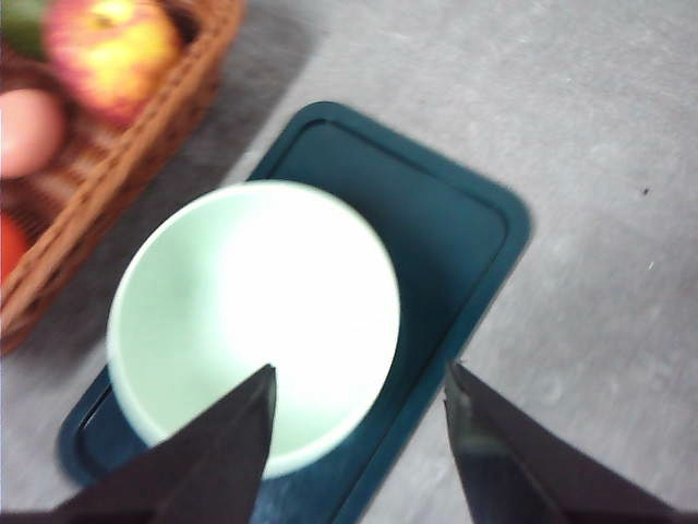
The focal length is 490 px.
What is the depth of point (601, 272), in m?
0.272
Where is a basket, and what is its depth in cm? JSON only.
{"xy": [57, 193], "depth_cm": 31.4}
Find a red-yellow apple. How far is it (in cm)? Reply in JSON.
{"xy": [112, 49], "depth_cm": 25.7}
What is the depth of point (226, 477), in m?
0.088
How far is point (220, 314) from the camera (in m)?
0.269
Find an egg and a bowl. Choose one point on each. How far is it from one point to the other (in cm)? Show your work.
Egg: at (35, 124), depth: about 29.2 cm
Bowl: at (265, 272), depth: about 26.9 cm
Difference across the image: about 16.5 cm
Depth difference = 29.2 - 26.9 = 2.3 cm
Distance = sqrt(difference across the image^2 + depth difference^2) = sqrt(16.5^2 + 2.3^2) = 16.7 cm
